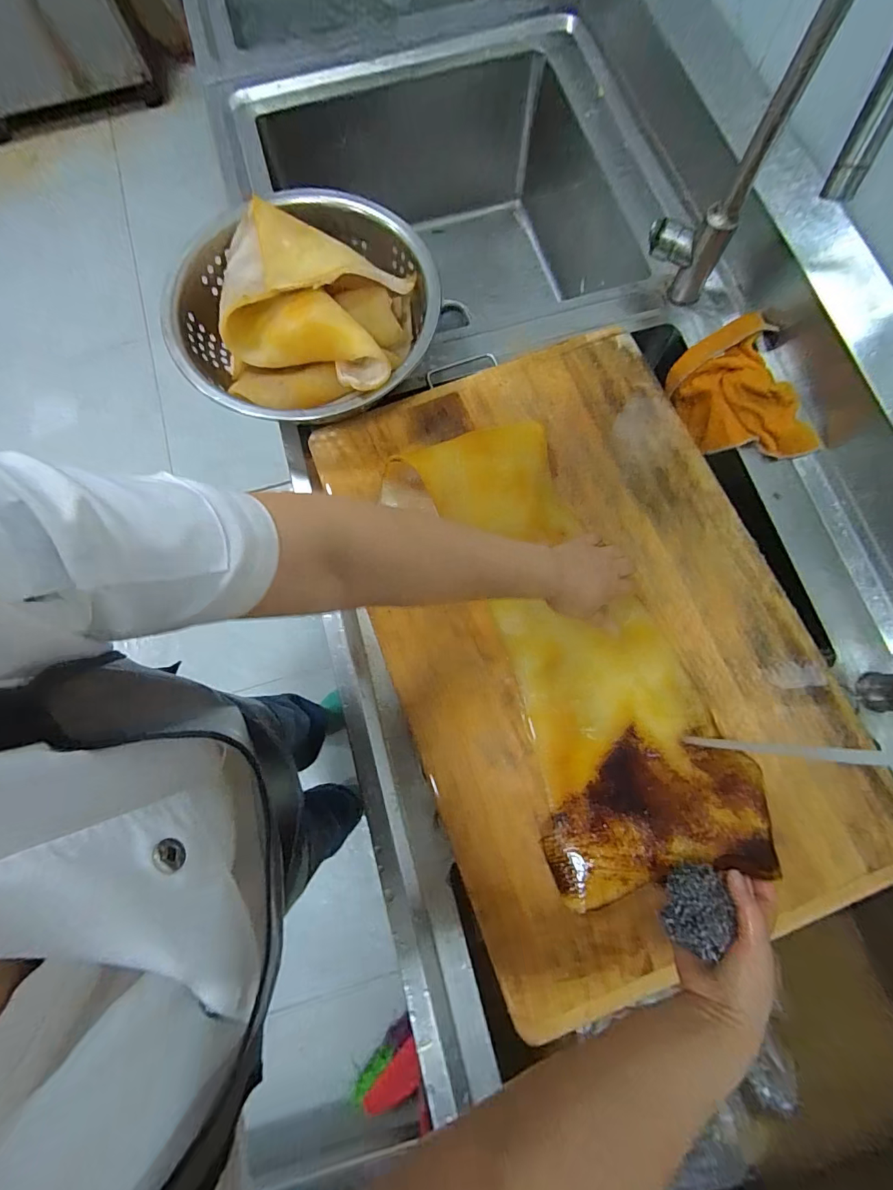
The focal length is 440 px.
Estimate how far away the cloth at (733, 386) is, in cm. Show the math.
Opposite edges: (737, 317), (796, 458)
Real size ≈ 20.3 cm
Apparent size = √((796 − 737)² + (458 − 317)²) = 153 px
Distance = focal length × real size / apparent size = 440 × 20.3 / 153 = 58.4 cm
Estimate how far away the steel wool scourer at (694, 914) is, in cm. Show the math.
Opposite edges: (706, 864), (706, 963)
Real size ≈ 8.0 cm
Apparent size = 963 − 864 = 99 px
Distance = focal length × real size / apparent size = 440 × 8.0 / 99 = 35.6 cm
